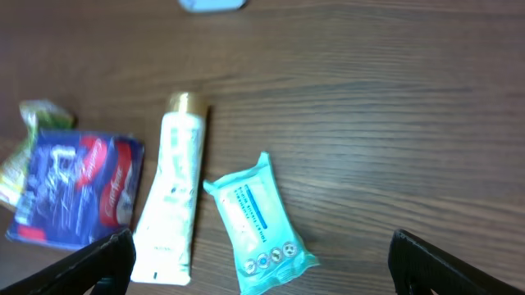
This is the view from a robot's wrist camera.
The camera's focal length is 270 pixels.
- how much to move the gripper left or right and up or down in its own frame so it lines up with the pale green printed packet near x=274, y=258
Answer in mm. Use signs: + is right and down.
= +13, +136
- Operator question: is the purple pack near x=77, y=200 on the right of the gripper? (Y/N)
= N
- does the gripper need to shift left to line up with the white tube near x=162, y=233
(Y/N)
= Y
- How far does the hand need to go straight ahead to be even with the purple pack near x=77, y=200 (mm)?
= 157
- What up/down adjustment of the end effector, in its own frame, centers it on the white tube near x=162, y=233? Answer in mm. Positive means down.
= +129
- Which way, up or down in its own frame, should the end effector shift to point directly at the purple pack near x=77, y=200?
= down
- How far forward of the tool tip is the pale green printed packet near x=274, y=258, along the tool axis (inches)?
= 4.7
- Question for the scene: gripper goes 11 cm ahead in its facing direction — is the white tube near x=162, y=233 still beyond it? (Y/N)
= Y
